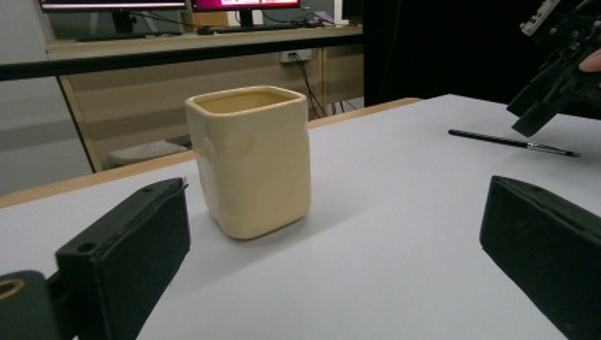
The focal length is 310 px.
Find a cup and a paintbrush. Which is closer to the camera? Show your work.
Cup: at (248, 160), depth ≈ 22.3 cm
Paintbrush: at (513, 143), depth ≈ 41.0 cm
Compare the depths: 22.3 < 41.0
Answer: cup
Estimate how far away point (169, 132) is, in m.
1.421
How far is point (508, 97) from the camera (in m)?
1.152
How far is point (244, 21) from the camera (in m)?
1.813
